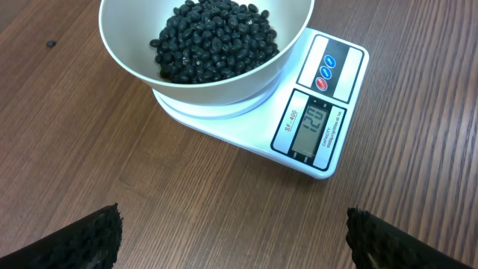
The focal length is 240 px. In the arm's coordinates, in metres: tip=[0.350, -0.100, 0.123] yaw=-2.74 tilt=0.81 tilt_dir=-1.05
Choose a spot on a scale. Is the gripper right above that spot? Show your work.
Scale: at (287, 123)
Going straight down, the gripper lands at: (256, 222)
Gap right in the image ≈ 0.031 m
Gap up in the image ≈ 0.089 m
Image right, in the arm's axes = (cos(yaw), sin(yaw)) = (cos(-2.74), sin(-2.74)) = (-0.920, -0.391)
Image up, in the arm's axes = (-sin(yaw), cos(yaw)) = (0.391, -0.920)
Move = gap right × image right + gap up × image up = 0.031 × (-0.920, -0.391) + 0.089 × (0.391, -0.920) = (0.006, -0.094) m
Goal = tip + move = (0.350, -0.100) + (0.006, -0.094) = (0.356, -0.194) m
Distance to move = √(0.006² + (-0.094)²) = 0.094 m
Lined up (within 0.02 m)? 0.094 ≥ 0.02, so no
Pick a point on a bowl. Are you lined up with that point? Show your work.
Bowl: at (133, 19)
Going straight down, the gripper lands at: (256, 222)
Gap right in the image ≈ -0.107 m
Gap up in the image ≈ 0.175 m
Image right, in the arm's axes = (cos(yaw), sin(yaw)) = (cos(-2.74), sin(-2.74)) = (-0.920, -0.391)
Image up, in the arm's axes = (-sin(yaw), cos(yaw)) = (0.391, -0.920)
Move = gap right × image right + gap up × image up = -0.107 × (-0.920, -0.391) + 0.175 × (0.391, -0.920) = (0.167, -0.119) m
Goal = tip + move = (0.350, -0.100) + (0.167, -0.119) = (0.517, -0.219) m
Distance to move = √(0.167² + (-0.119)²) = 0.205 m
Lined up (within 0.02 m)? 0.205 ≥ 0.02, so no
